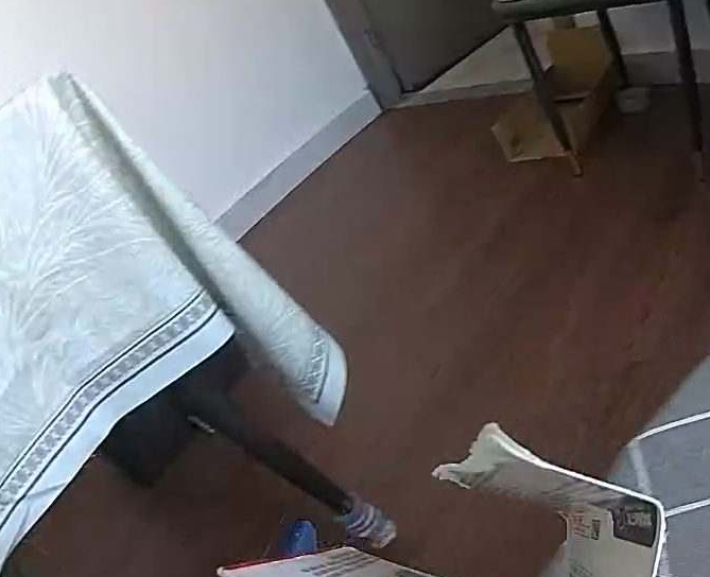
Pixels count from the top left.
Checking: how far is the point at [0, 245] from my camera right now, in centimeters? 48.0
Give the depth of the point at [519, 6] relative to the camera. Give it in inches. 46.9
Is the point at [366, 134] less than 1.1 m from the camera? nope
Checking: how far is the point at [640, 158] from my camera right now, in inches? 52.1
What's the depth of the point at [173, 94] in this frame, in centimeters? 187.7
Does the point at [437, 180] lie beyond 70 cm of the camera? yep
